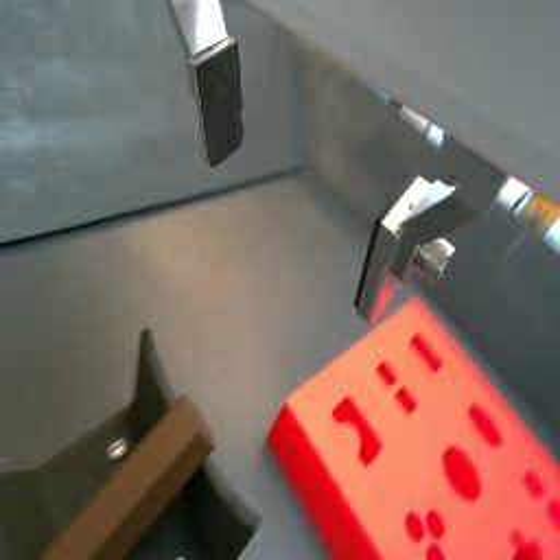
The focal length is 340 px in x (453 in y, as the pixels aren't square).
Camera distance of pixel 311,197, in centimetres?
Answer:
57.1 cm
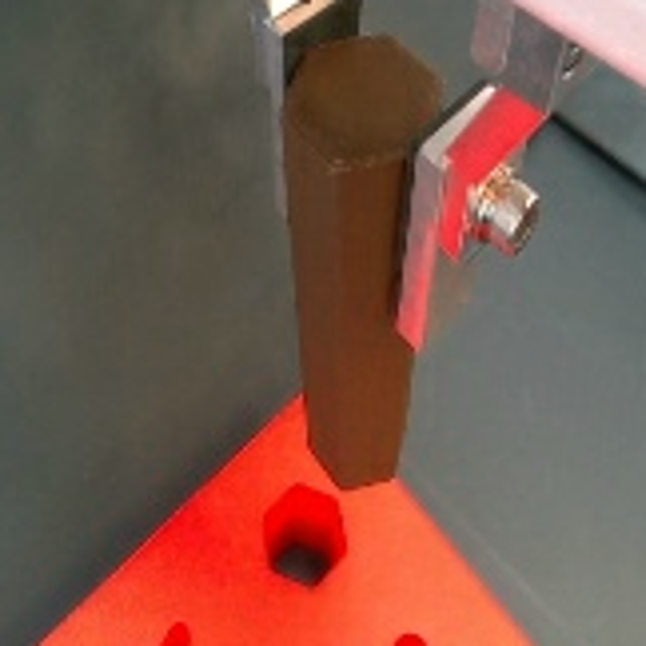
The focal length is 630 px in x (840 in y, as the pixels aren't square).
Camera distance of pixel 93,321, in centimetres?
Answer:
27.6 cm
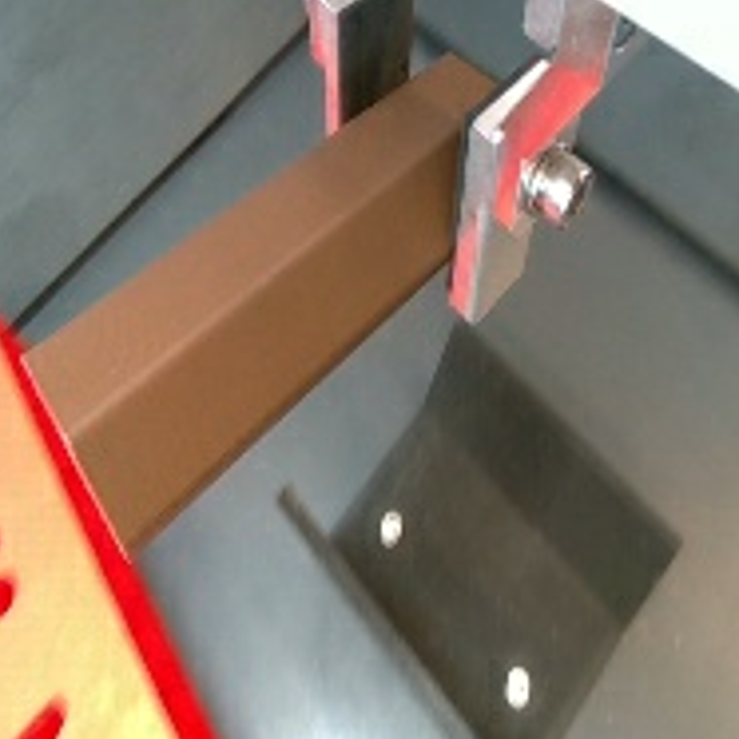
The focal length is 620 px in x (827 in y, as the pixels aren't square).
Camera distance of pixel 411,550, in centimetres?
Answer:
29.3 cm
